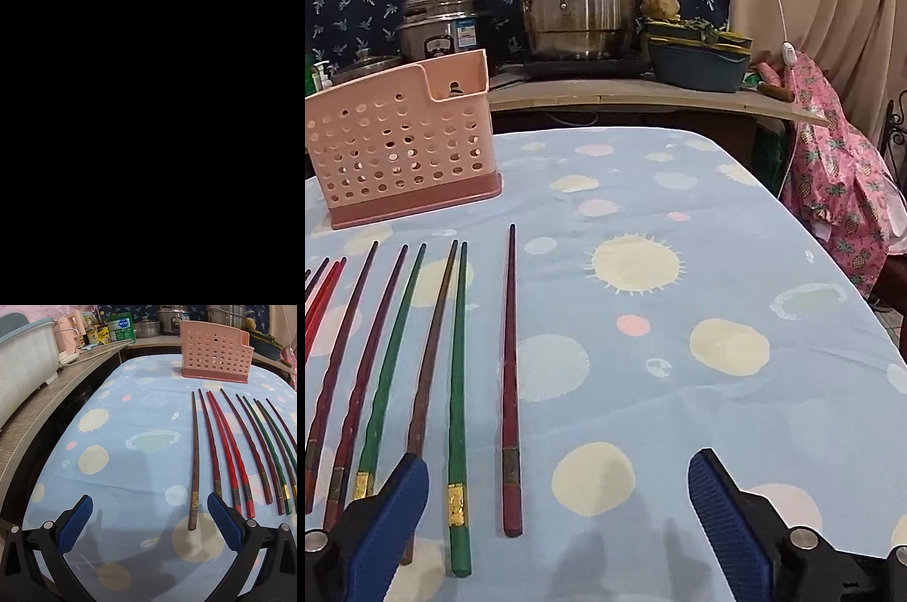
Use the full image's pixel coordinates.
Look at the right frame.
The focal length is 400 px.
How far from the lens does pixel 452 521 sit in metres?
0.135

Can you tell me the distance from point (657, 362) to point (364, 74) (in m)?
0.971

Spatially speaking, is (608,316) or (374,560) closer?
(374,560)

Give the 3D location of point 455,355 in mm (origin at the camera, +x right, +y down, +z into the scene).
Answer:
(-83, 29, 210)

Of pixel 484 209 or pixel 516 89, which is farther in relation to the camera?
pixel 516 89

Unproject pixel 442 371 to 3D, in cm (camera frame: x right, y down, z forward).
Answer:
(-8.9, 3.7, 20.5)

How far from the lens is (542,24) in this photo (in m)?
0.734

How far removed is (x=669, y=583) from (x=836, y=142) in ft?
3.342

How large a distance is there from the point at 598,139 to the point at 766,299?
0.355 meters

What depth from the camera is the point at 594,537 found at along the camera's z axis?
0.139 meters

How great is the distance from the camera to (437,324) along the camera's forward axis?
229 mm

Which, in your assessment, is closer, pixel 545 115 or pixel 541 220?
pixel 541 220

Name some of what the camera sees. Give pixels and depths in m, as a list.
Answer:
- pink perforated holder (401, 159): 0.324 m
- green chopstick (458, 386): 0.192 m

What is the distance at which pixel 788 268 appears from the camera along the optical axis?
11.23 inches

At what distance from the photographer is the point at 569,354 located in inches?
8.48

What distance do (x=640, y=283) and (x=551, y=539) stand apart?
169 mm

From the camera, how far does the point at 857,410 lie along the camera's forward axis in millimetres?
186

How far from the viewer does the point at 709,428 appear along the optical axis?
0.589ft
